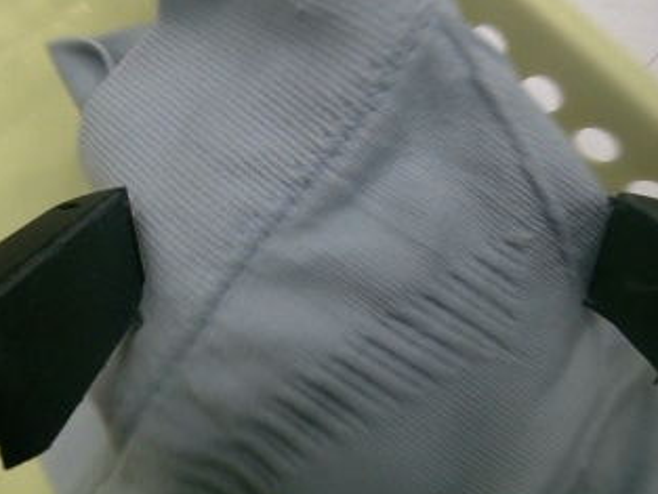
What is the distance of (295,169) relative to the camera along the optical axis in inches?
2.85

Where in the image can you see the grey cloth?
(354, 272)

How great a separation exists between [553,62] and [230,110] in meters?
0.062

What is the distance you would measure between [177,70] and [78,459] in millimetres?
106

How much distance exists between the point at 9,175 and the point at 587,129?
0.167m

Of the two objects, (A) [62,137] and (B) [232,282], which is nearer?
(B) [232,282]

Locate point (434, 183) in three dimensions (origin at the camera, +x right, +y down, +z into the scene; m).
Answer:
(0.017, -0.010, 0.073)

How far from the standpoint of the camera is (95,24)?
0.526ft

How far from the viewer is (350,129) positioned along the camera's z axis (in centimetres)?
8.2

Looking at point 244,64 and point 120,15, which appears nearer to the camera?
point 244,64

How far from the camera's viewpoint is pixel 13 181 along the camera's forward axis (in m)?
0.150

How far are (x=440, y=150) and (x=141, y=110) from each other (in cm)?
5.3

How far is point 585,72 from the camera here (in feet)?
0.272

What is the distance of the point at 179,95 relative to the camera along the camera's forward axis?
0.080 m

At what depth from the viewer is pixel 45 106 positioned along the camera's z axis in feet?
0.507

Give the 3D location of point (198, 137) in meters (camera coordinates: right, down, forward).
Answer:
(-0.023, -0.019, 0.081)

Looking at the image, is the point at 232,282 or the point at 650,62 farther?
the point at 650,62

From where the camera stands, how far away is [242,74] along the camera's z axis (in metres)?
0.086
